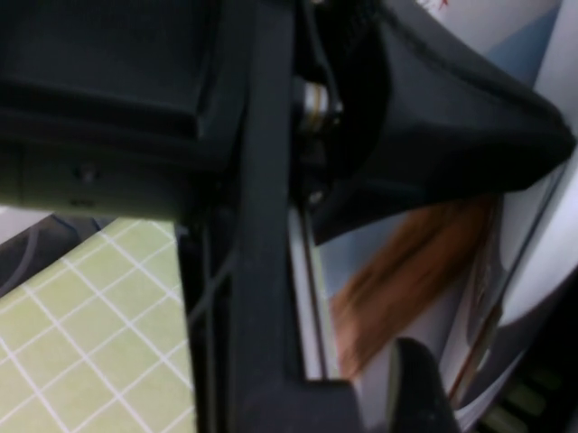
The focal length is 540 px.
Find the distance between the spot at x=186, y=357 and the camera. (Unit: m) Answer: About 0.411m from the camera.
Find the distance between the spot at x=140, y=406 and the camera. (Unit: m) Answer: About 0.387m from the camera.
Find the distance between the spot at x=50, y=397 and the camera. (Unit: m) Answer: About 0.401m from the camera.
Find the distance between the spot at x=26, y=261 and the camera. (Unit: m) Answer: About 0.607m from the camera.
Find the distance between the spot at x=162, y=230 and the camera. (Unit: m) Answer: About 0.511m from the camera.
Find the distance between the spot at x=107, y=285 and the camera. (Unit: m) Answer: About 0.472m from the camera.
